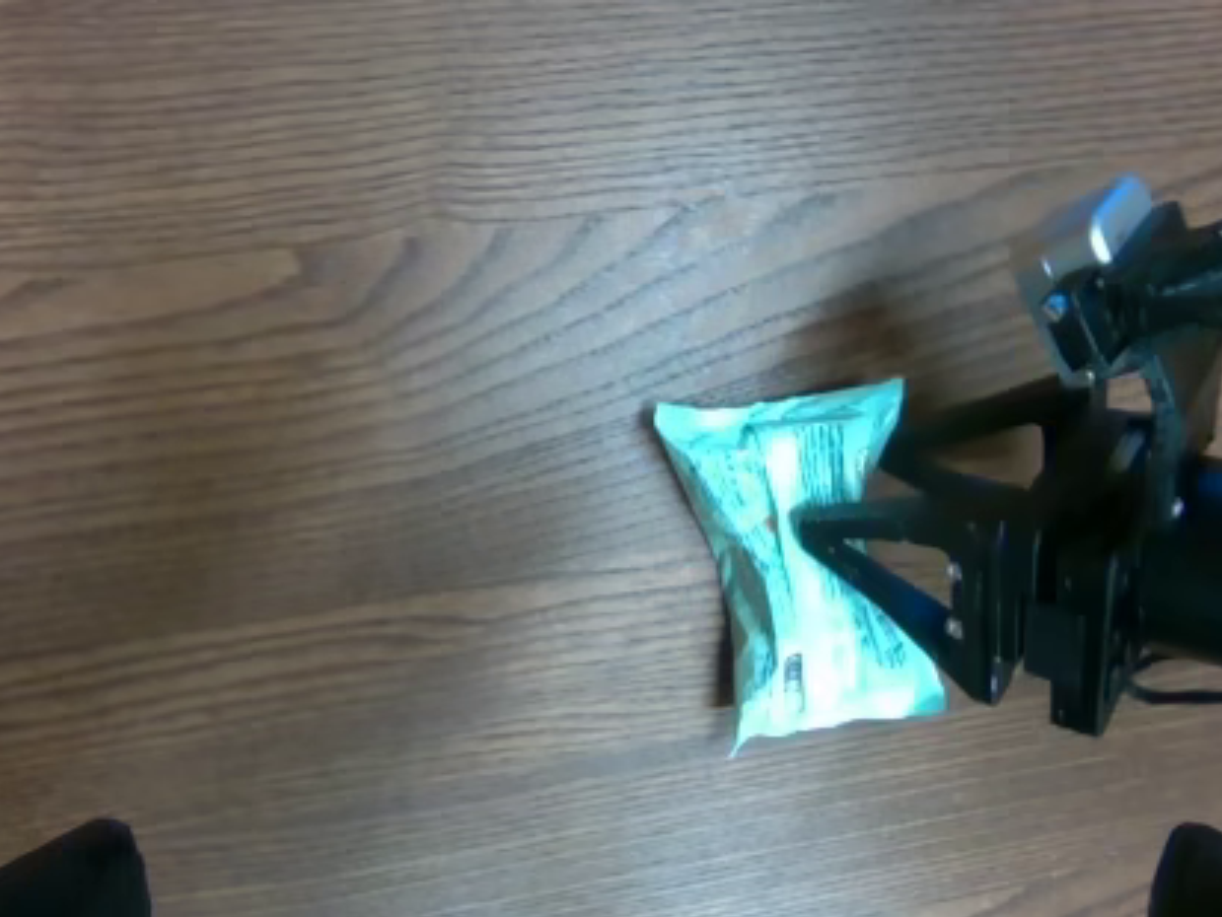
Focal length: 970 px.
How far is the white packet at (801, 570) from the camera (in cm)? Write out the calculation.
True size ≈ 11.8 cm
Endpoints: (778, 404), (823, 726)
Apparent size = √((823 - 778)² + (726 - 404)²) = 325 px
Distance from the camera = focal length · true size / apparent size = 970 · 11.8 / 325 = 35.2 cm
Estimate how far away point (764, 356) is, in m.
0.348
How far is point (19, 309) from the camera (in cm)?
30.9
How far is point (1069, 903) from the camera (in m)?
0.402
